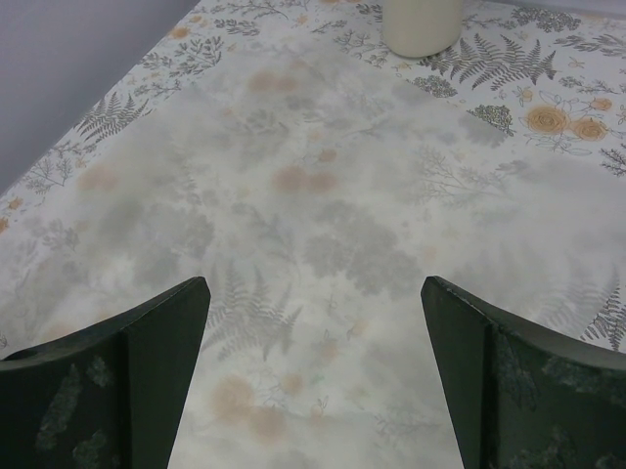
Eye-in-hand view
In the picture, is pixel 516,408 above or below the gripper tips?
Below
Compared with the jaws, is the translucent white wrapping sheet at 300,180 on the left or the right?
Left
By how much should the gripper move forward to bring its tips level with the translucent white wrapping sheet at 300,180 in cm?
25.1 centimetres
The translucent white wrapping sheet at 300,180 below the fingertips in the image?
No
